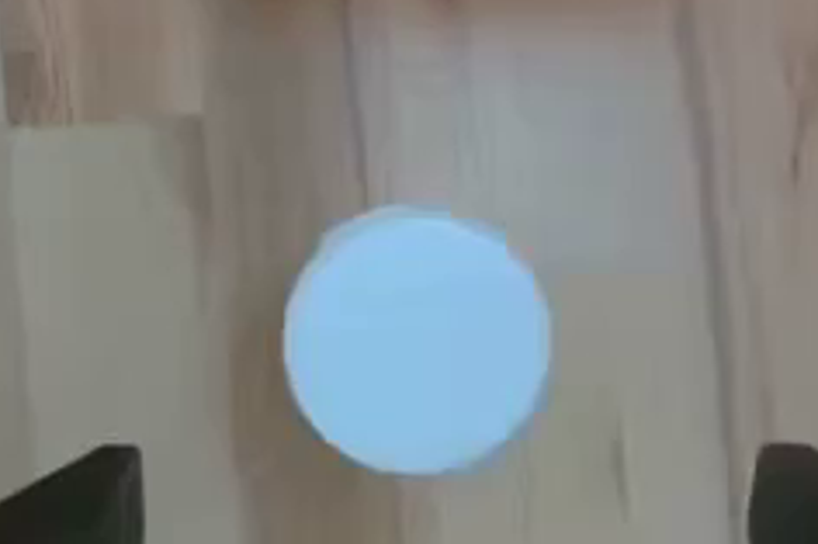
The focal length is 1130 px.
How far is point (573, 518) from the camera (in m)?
0.256
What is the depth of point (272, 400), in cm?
25.2
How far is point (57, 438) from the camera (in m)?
0.248
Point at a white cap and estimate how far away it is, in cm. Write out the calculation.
Pixel: (421, 306)
Edges: (285, 341), (549, 341)
Size in pixels = 549 - 285 = 264 px
Physical size ≈ 4.4 cm
Depth = focal length × physical size / size in pixels = 1130 × 4.4 / 264 = 18.8 cm
